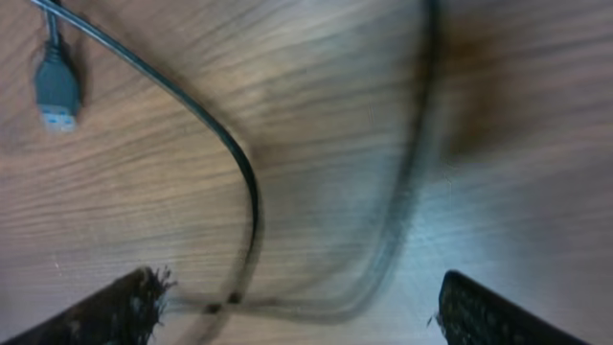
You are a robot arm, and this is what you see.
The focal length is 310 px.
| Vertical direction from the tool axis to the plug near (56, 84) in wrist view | up |
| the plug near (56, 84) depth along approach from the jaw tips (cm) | 8 |
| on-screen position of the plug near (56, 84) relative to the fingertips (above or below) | above |
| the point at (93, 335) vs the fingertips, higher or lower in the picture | lower |
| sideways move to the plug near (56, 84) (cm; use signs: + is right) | -12 |
